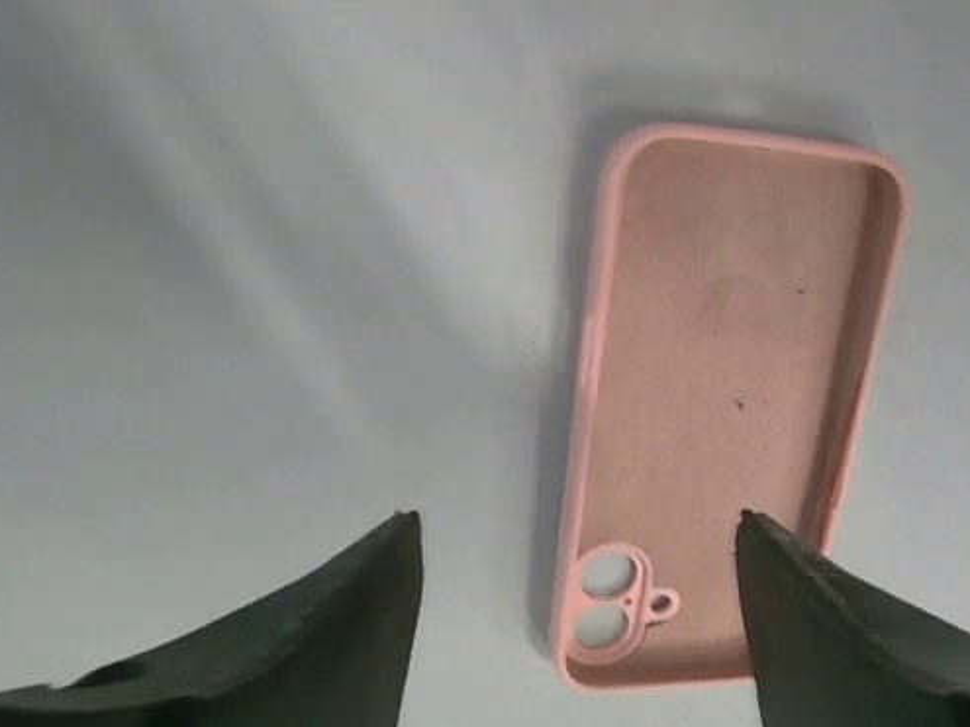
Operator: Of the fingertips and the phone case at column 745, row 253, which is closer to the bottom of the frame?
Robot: the fingertips
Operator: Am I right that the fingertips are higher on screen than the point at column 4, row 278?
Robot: no
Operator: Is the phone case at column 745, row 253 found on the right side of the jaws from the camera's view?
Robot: yes
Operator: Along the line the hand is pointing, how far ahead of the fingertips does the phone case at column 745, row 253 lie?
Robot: about 7.1 cm
